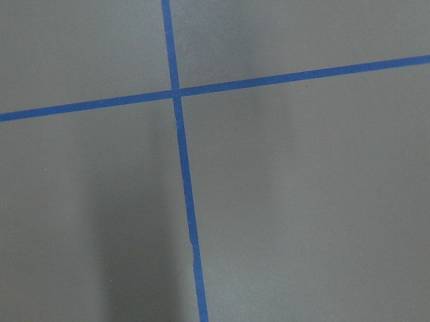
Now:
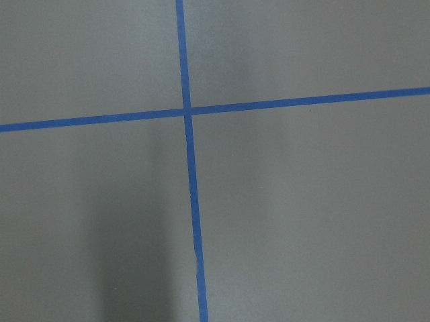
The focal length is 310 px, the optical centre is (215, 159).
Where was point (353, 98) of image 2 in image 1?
[353, 70]
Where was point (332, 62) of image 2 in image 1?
[330, 32]
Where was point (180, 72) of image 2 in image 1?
[166, 50]
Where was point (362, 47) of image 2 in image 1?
[362, 14]
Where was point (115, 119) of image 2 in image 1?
[100, 104]
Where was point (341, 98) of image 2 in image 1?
[341, 71]
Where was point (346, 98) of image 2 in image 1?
[346, 70]
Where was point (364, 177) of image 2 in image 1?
[367, 155]
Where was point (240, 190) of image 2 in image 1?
[236, 174]
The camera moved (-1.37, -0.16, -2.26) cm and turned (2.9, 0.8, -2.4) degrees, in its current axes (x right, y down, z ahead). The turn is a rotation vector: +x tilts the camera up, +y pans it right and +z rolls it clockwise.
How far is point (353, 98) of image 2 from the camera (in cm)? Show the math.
Same point in image 1: (353, 70)
Lens distortion: small
With the camera's turn undone = (353, 70) rotated by (-2.9, -0.8, 2.4) degrees = (349, 93)
Disparity in y = 93 − 98 = -5 px, too small to triangulate
Depth by eye ≈ 41.0 cm
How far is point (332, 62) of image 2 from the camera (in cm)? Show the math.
Same point in image 1: (330, 32)
Lens distortion: small
With the camera's turn undone = (330, 32) rotated by (-2.9, -0.8, 2.4) degrees = (328, 55)
Disparity in y = 55 − 62 = -7 px, too small to triangulate
Depth by eye ≈ 41.5 cm
